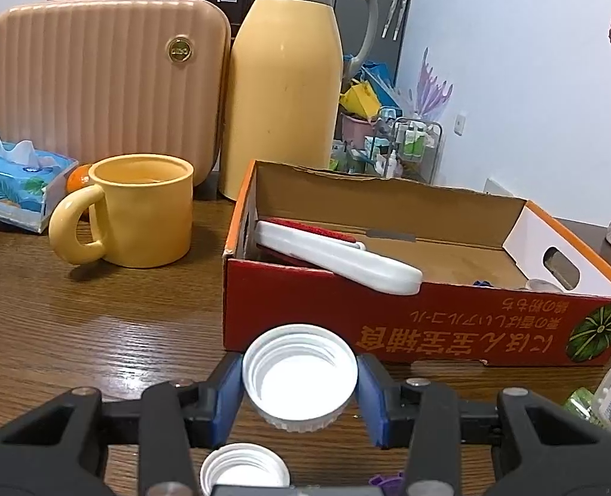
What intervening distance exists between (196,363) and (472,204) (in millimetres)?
360

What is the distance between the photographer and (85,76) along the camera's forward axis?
0.438 metres

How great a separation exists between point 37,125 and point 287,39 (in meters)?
0.312

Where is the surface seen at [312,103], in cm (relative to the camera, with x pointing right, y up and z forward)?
(0.8, 16.6, 49.8)

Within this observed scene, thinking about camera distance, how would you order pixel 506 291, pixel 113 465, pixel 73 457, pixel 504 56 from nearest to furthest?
pixel 73 457
pixel 113 465
pixel 506 291
pixel 504 56

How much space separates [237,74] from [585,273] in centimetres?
42.6

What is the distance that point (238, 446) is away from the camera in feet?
0.661

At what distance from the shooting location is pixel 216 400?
4.19 inches

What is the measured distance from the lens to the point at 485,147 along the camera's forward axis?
64.20 inches

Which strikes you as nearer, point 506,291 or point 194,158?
point 506,291

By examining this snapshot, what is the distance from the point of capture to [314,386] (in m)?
0.145

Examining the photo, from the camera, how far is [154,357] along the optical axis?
0.273 metres

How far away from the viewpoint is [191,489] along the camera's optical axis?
61 mm

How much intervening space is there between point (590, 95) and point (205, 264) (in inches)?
45.59

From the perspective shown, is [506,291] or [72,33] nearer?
[506,291]

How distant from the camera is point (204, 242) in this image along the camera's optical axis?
0.431 metres

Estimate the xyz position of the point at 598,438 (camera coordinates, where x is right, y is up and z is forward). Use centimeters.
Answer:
(6.0, -3.9, 7.1)

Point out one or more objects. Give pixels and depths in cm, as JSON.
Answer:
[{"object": "table", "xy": [4, 334], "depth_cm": 26.0}, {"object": "red box", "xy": [423, 322], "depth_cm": 27.9}, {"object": "white cap", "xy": [301, 385], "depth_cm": 14.6}]
